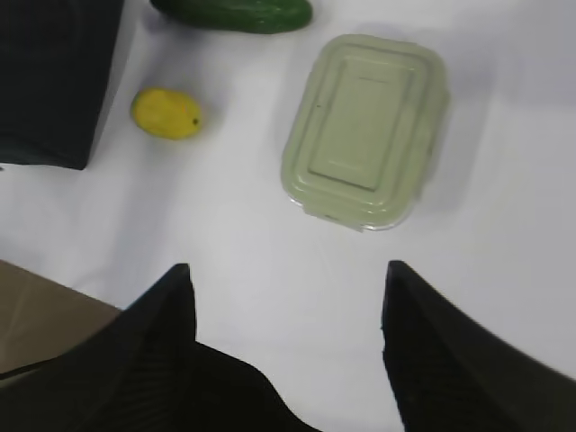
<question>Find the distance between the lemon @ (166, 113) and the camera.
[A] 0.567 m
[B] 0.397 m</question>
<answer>[B] 0.397 m</answer>
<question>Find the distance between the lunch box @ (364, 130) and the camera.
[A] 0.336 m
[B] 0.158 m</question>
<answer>[A] 0.336 m</answer>
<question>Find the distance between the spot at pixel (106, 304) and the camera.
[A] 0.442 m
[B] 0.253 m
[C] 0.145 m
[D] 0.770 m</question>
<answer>[A] 0.442 m</answer>
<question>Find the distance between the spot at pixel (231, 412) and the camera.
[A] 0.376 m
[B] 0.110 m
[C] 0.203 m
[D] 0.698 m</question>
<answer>[A] 0.376 m</answer>
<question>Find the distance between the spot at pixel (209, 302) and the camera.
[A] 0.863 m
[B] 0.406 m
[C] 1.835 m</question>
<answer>[B] 0.406 m</answer>
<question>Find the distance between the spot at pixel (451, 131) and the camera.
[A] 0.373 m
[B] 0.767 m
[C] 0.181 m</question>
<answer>[A] 0.373 m</answer>
